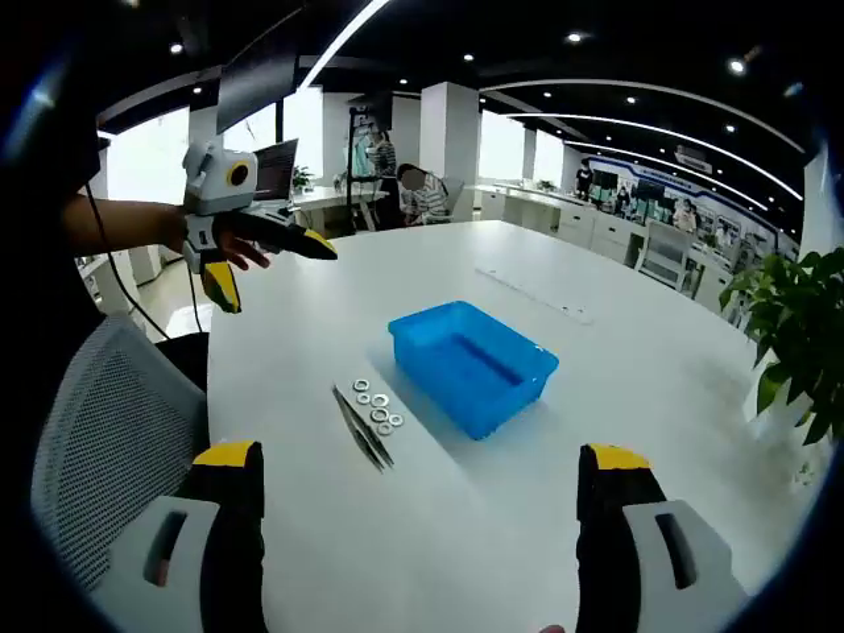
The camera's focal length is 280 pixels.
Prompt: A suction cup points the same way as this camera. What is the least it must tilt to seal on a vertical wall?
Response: Approx. 30 degrees.

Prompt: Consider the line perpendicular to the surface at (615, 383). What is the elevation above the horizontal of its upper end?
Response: Approx. 90 degrees.

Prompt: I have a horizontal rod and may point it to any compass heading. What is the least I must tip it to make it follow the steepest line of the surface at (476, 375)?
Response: Approx. 1 degree.

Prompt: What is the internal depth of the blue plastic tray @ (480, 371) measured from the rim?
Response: Approx. 53mm.

